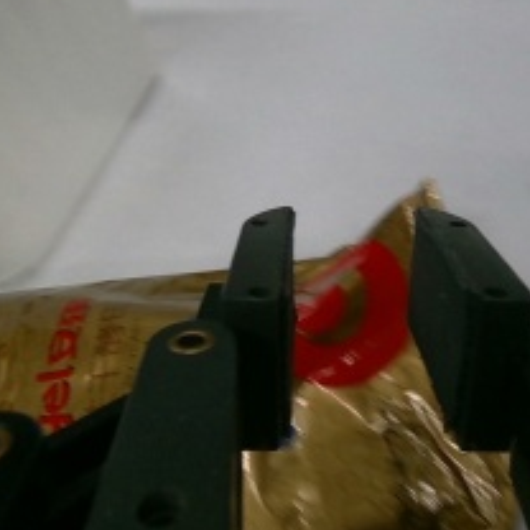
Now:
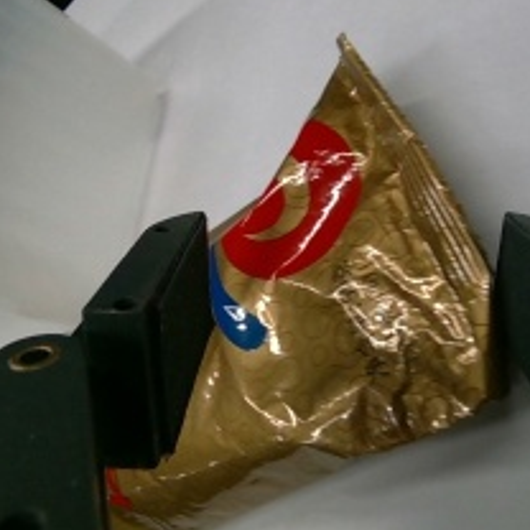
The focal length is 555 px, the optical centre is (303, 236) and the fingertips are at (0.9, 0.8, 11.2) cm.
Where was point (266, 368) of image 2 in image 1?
[289, 472]
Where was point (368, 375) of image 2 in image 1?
[398, 522]
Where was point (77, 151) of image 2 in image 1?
[61, 102]
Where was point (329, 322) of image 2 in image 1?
[365, 452]
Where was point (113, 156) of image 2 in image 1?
[88, 121]
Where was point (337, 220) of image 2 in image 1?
[384, 353]
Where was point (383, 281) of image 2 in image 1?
[425, 434]
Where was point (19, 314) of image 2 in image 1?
out of view
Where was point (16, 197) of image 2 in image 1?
out of view
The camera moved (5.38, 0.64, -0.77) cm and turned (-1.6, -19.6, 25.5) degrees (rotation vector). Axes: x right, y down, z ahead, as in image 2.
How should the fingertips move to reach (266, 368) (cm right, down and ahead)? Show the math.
Same point in image 1: (289, 472)
Lens distortion: small
Corrected for the turn = (289, 472) rotated by (1.6, 19.6, -25.5) degrees = (588, 411)
Disparity in x = 588 - 266 = 322 px
Pixels from centre = 588 - 303 = 285 px
Depth = (focal length · move right - pixels from centre · move ahead) / disparity = (555 · 5.38 - 285 · (-0.77)) / 322 = (2985.9 - (-219.45)) / 322 = 3205.35 / 322 = 10.0 cm
Right of the camera = (x - centre x) · depth / focal length = (266 - 303) · 10.0 / 555 = -0.7 cm
Down from the camera = (y - centre y) · depth / focal length = (368 - 236) · 10.0 / 555 = 2.4 cm
From the fingertips = (right, down, depth) - fingertips = (-0.7, 2.4, 10.0) - (0.9, 0.8, 11.2) = (-1.6, 1.6, -1.2) cm
Is that point where the fingertips would close? maybe
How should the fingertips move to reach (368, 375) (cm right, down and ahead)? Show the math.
Same point in image 1: (398, 522)
Lens distortion: small
Corrected for the turn = (398, 522) rotated by (1.6, 19.6, -25.5) degrees = (743, 425)
Disparity in x = 743 - 368 = 375 px
Pixels from centre = 743 - 303 = 440 px
Depth = (focal length · move right - pixels from centre · move ahead) / disparity = (555 · 5.38 - 440 · (-0.77)) / 375 = (2985.9 - (-338.8)) / 375 = 3324.7 / 375 = 8.9 cm
Right of the camera = (x - centre x) · depth / focal length = (368 - 303) · 8.9 / 555 = 1.0 cm
Down from the camera = (y - centre y) · depth / focal length = (375 - 236) · 8.9 / 555 = 2.2 cm
From the fingertips = (right, down, depth) - fingertips = (1.0, 2.2, 8.9) - (0.9, 0.8, 11.2) = (0.1, 1.4, -2.3) cm
Is that point where the fingertips would close? maybe
